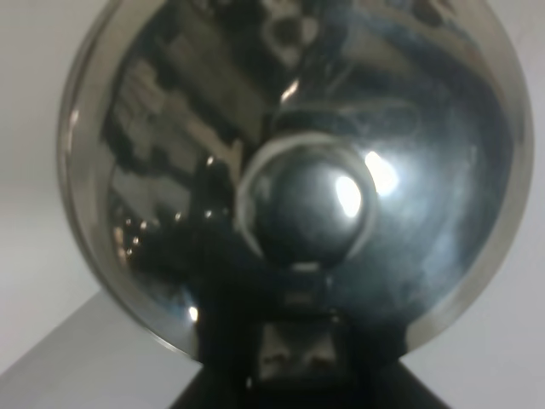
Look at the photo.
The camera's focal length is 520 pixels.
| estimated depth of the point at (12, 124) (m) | 0.218 |
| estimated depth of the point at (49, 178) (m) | 0.256 |
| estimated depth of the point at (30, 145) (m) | 0.233 |
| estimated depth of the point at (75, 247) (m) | 0.315 |
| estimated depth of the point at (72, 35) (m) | 0.206 |
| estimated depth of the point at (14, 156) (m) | 0.231 |
